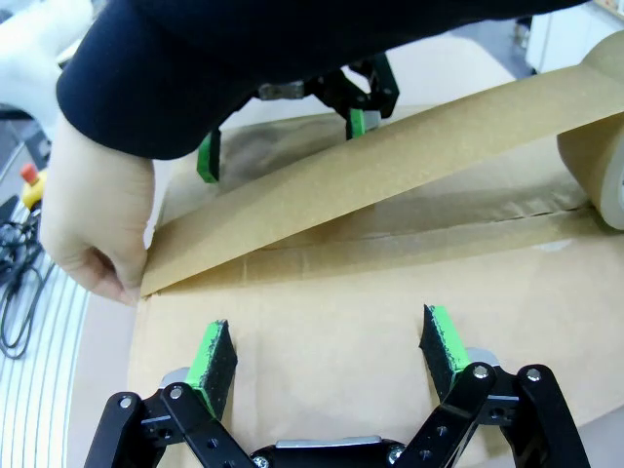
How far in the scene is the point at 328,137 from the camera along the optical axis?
261mm

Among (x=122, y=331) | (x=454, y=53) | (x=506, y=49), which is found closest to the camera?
(x=122, y=331)

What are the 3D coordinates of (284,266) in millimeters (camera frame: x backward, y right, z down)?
(-186, -15, 13)

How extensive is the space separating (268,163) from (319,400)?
168 millimetres

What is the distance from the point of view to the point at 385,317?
0.528 ft

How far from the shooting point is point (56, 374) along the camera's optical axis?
0.398m

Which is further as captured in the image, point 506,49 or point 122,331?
point 506,49

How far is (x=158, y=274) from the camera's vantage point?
184 mm

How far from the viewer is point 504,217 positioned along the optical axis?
0.187m

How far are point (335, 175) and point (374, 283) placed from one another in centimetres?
5.6

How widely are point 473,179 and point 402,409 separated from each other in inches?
5.80

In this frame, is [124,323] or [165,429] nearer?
[165,429]

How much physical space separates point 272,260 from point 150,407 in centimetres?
10.4

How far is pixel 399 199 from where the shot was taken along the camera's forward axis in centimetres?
20.7

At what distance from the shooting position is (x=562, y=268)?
162 mm

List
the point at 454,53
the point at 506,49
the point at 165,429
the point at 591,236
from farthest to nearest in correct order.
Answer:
the point at 506,49 → the point at 454,53 → the point at 591,236 → the point at 165,429

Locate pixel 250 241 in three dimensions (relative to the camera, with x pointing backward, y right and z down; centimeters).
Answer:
(-16.6, -2.9, 0.0)

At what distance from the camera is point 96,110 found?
0.104 meters

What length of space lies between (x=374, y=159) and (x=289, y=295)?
78 millimetres

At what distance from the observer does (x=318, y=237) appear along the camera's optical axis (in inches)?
7.71

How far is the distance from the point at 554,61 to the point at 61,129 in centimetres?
276.2

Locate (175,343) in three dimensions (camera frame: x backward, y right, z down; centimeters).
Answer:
(-16.2, -6.8, 5.0)

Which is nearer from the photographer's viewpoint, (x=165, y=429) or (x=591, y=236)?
(x=165, y=429)
